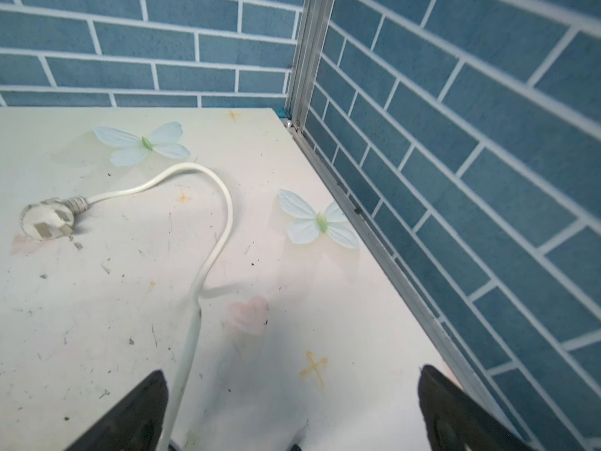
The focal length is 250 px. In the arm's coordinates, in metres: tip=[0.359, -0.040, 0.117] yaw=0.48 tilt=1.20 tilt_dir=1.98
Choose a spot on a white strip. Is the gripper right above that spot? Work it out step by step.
White strip: pixel (564, 41)
Going straight down, the gripper lands at: (257, 426)
Error right in the picture ≈ 0.190 m
Error up in the picture ≈ 0.198 m
Picture right, in the arm's axes = (cos(yaw), sin(yaw)) = (cos(0.48), sin(0.48)) = (0.887, 0.462)
Picture up, in the arm's axes = (-sin(yaw), cos(yaw)) = (-0.462, 0.887)
Move = error right × picture right + error up × picture up = 0.190 × (0.887, 0.462) + 0.198 × (-0.462, 0.887) = (0.077, 0.263) m
New position = tip + move = (0.359, -0.040) + (0.077, 0.263) = (0.436, 0.223) m
Length of the move = √(0.077² + 0.263²) = 0.274 m
Lined up (within 0.02 m)? 0.274 ≥ 0.02, so no
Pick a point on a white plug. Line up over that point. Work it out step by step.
White plug: pixel (48, 217)
Going straight down, the gripper lands at: (257, 426)
Error right in the picture ≈ -0.189 m
Error up in the picture ≈ 0.130 m
Picture right, in the arm's axes = (cos(yaw), sin(yaw)) = (cos(0.48), sin(0.48)) = (0.887, 0.462)
Picture up, in the arm's axes = (-sin(yaw), cos(yaw)) = (-0.462, 0.887)
Move = error right × picture right + error up × picture up = -0.189 × (0.887, 0.462) + 0.130 × (-0.462, 0.887) = (-0.228, 0.028) m
New position = tip + move = (0.359, -0.040) + (-0.228, 0.028) = (0.131, -0.012) m
Length of the move = √((-0.228)² + 0.028²) = 0.230 m
Already lined up (within 0.02 m)? 0.230 ≥ 0.02, so no
